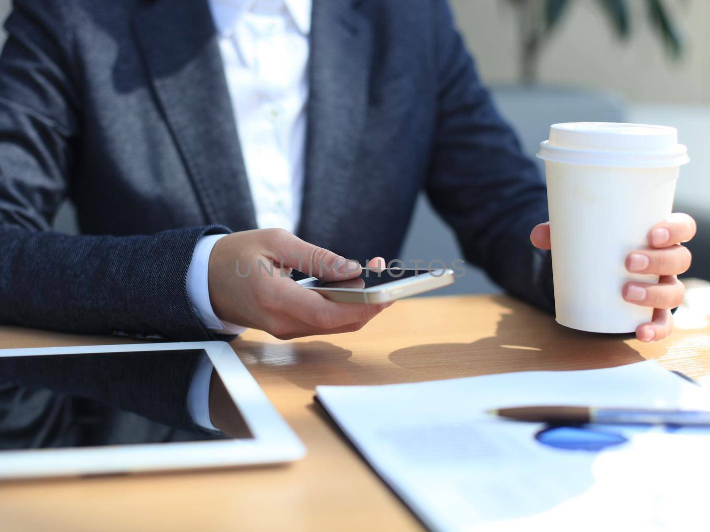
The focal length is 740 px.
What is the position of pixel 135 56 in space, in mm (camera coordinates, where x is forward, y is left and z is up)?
(964, 286, 274)

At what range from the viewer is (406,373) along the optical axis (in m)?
0.54

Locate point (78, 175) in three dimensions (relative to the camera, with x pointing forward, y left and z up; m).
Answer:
(1.01, 0.38, 0.12)

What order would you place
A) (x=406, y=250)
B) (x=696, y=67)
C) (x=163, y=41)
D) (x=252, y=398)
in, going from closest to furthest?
(x=252, y=398) < (x=163, y=41) < (x=406, y=250) < (x=696, y=67)

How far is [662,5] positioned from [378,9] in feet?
4.81

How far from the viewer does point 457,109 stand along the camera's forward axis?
3.73 feet

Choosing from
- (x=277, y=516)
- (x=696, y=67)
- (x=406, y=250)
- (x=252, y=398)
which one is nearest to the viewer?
(x=277, y=516)

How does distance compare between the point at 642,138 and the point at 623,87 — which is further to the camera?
the point at 623,87

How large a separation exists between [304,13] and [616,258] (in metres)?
0.66

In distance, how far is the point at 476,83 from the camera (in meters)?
1.16

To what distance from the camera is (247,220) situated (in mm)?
959

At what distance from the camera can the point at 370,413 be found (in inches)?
17.5

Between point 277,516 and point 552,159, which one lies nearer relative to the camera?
point 277,516

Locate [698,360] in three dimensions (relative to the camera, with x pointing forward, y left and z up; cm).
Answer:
(58, -27, -7)

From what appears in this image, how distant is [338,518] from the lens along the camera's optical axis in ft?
1.10

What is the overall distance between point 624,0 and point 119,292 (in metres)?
2.01

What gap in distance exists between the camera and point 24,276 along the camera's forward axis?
2.16 feet

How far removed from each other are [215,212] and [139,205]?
0.31 feet

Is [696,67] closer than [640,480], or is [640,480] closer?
[640,480]

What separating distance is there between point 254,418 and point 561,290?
0.93ft

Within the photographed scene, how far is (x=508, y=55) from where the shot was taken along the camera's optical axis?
2.45 m

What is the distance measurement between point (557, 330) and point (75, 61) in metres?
0.68

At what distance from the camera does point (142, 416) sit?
0.42 metres
